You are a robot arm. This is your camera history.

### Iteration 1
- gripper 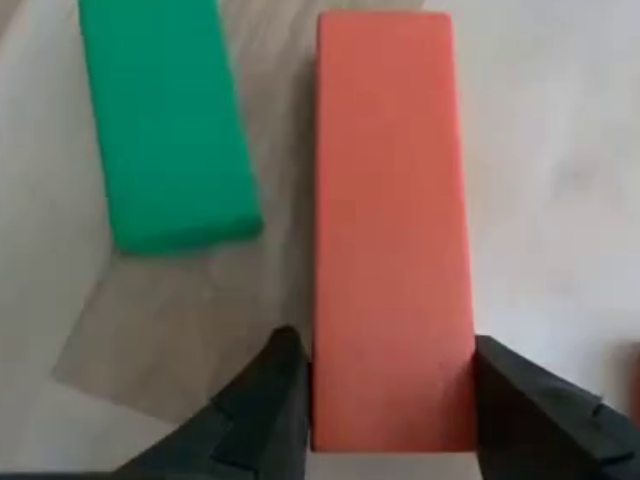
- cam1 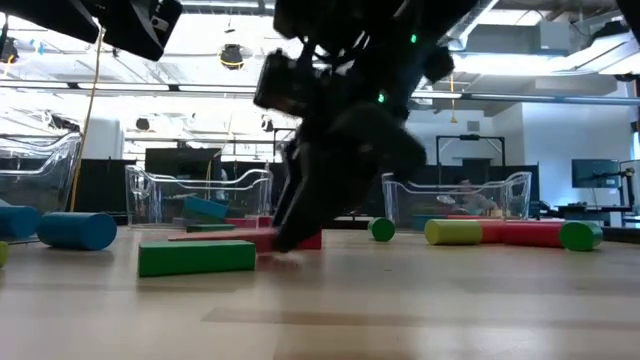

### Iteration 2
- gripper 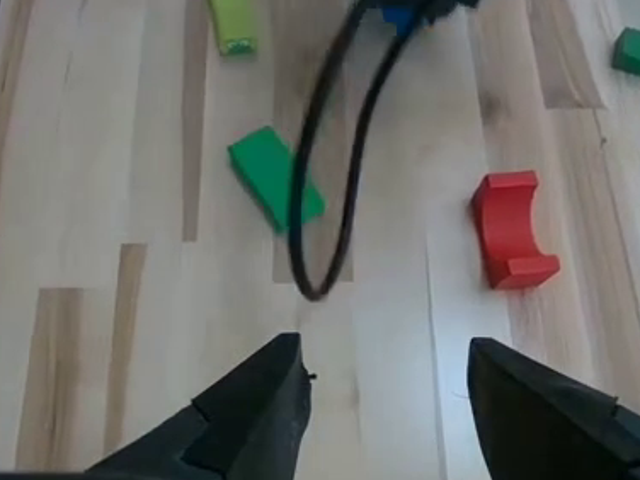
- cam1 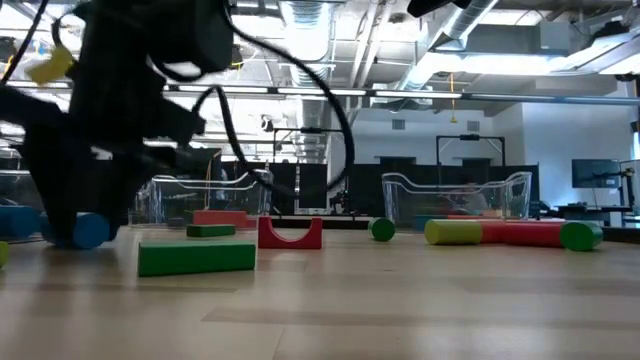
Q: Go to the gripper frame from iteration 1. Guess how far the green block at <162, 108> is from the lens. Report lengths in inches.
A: roughly 4.5 inches
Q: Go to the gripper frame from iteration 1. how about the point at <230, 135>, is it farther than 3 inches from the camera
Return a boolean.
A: true
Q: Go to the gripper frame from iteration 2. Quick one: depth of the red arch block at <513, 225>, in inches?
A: roughly 12.4 inches
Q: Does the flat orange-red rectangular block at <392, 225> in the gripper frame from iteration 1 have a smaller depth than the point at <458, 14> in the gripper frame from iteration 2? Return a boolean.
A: true
